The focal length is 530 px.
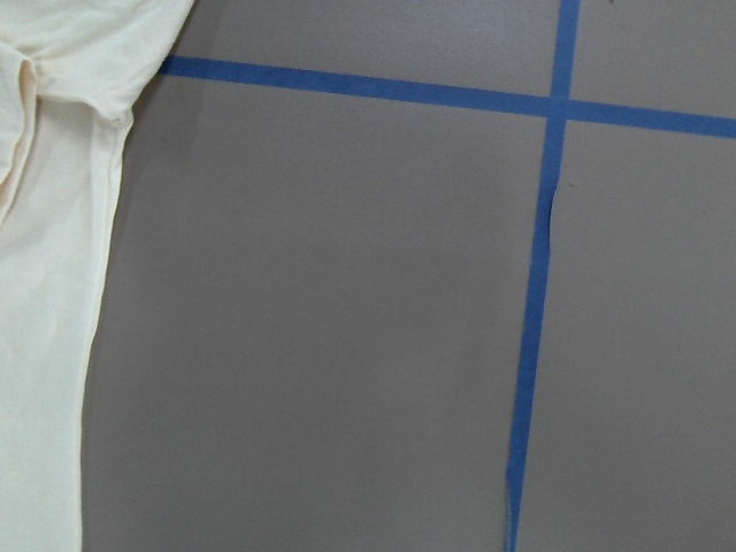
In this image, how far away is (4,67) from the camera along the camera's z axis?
0.831 ft

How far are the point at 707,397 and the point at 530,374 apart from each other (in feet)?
0.314

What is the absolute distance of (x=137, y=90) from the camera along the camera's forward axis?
0.250m

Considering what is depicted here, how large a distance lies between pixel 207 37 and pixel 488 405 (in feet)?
0.768

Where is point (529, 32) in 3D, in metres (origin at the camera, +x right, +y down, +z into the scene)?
(0.081, -0.122, 0.269)

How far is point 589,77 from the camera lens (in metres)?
0.271

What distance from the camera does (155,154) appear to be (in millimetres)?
265

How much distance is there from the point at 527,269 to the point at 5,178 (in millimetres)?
262

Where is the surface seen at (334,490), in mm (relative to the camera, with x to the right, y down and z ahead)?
(-18, 112, 275)

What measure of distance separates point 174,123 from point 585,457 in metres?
0.272

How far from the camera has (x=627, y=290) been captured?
10.86 inches

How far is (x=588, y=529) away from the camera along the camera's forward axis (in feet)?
0.919

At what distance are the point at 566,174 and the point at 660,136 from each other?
53mm

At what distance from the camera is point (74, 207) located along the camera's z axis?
0.264m

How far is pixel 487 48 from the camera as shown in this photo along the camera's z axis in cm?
26.9

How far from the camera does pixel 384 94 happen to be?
0.268 metres

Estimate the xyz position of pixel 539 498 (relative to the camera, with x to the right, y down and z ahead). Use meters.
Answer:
(0.089, 0.118, 0.279)

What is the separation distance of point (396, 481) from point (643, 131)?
22.1 cm
